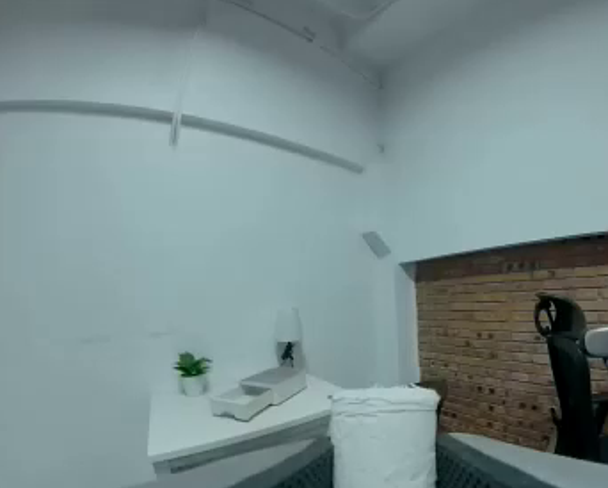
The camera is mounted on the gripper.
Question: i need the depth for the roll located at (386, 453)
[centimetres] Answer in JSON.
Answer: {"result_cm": 6.7}

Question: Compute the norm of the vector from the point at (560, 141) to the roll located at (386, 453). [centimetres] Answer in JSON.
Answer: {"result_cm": 165.7}

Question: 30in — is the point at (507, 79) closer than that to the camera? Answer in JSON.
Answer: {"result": false}

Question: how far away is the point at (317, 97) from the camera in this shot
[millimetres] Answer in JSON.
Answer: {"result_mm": 1891}

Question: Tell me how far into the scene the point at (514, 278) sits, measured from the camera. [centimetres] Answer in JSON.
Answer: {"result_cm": 119.3}

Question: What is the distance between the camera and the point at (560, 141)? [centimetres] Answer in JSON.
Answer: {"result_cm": 97.5}

